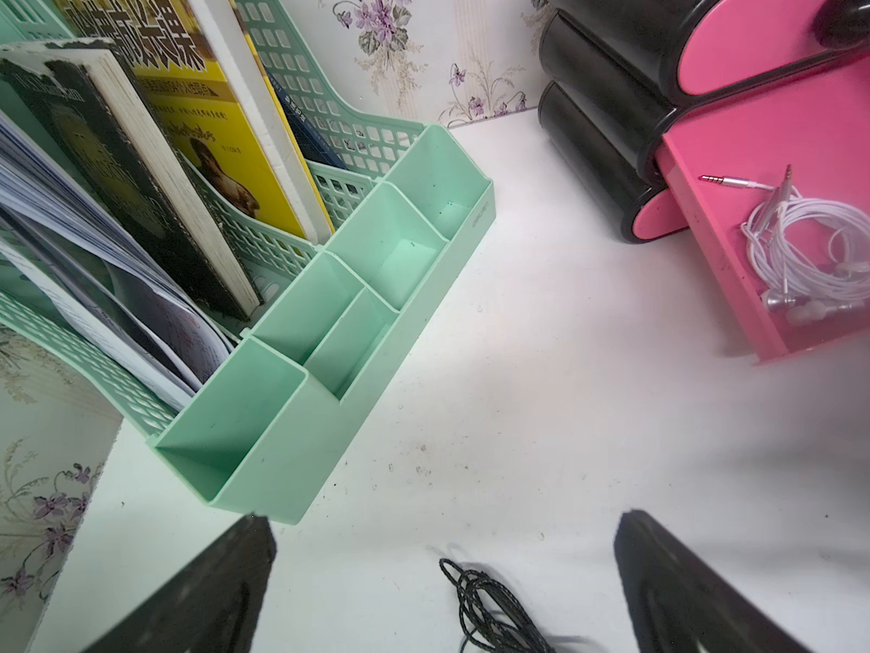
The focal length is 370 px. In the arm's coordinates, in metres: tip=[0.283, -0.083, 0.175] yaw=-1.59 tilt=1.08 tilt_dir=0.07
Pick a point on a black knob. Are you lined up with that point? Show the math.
Black knob: pixel (848, 21)
Spot straight below the gripper: (490, 567)
Error right in the image ≈ 0.222 m
Error up in the image ≈ 0.224 m
Image right, in the arm's axes = (cos(yaw), sin(yaw)) = (cos(-1.59), sin(-1.59)) = (-0.019, -1.000)
Image up, in the arm's axes = (-sin(yaw), cos(yaw)) = (1.000, -0.019)
Move = error right × image right + error up × image up = 0.222 × (-0.019, -1.000) + 0.224 × (1.000, -0.019) = (0.220, -0.226) m
Goal = tip + move = (0.283, -0.083) + (0.220, -0.226) = (0.503, -0.309) m
Distance to move = √(0.220² + (-0.226)²) = 0.315 m
Lined up (within 0.02 m)? 0.315 ≥ 0.02, so no
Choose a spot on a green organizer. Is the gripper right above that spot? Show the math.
Green organizer: pixel (268, 447)
Spot straight below the gripper: (490, 567)
Error right in the image ≈ -0.121 m
Error up in the image ≈ 0.054 m
Image right, in the arm's axes = (cos(yaw), sin(yaw)) = (cos(-1.59), sin(-1.59)) = (-0.019, -1.000)
Image up, in the arm's axes = (-sin(yaw), cos(yaw)) = (1.000, -0.019)
Move = error right × image right + error up × image up = -0.121 × (-0.019, -1.000) + 0.054 × (1.000, -0.019) = (0.056, 0.120) m
Goal = tip + move = (0.283, -0.083) + (0.056, 0.120) = (0.339, 0.037) m
Distance to move = √(0.056² + 0.120²) = 0.132 m
Lined up (within 0.02 m)? 0.132 ≥ 0.02, so no
